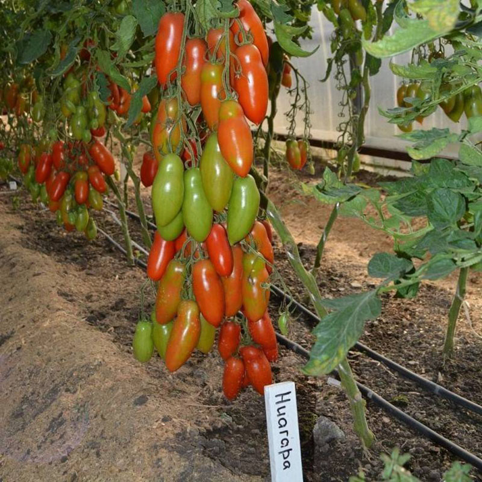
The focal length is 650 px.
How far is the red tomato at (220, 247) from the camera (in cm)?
127.2
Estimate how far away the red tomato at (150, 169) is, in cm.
194.4
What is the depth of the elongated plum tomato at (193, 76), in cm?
116.6
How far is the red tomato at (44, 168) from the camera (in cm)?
263.3
